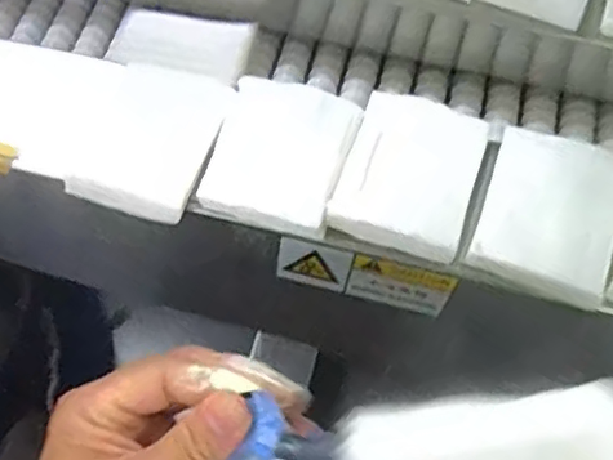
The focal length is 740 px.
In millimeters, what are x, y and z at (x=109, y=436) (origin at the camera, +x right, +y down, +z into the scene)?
(-86, 89, 305)

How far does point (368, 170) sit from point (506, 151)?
81 mm

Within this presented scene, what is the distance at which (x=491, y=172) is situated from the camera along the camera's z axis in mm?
441

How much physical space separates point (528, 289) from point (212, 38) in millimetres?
300

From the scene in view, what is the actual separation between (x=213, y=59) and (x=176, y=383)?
307mm

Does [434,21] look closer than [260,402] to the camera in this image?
No

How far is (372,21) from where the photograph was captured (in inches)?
24.11

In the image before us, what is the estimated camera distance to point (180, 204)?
1.352ft

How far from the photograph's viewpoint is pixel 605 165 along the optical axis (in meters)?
0.441

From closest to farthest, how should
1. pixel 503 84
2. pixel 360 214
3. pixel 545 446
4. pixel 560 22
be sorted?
pixel 545 446 → pixel 360 214 → pixel 560 22 → pixel 503 84

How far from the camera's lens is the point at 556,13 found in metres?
0.532

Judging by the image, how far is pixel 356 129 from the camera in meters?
0.450

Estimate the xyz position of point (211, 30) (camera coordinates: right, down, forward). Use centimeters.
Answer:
(-7.5, -15.3, 56.9)

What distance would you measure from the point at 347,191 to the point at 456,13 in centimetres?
26.6

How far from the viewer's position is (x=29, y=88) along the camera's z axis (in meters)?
0.462

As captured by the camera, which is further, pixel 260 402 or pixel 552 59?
pixel 552 59

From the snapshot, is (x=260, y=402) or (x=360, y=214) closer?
(x=260, y=402)

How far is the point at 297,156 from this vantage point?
43.6 centimetres

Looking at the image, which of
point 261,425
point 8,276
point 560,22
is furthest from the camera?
point 8,276

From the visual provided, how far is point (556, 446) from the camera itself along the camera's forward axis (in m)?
0.247

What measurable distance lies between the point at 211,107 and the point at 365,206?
4.42 inches

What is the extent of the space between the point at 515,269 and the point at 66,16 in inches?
16.28

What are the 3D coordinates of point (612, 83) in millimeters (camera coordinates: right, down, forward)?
(224, -108, 593)
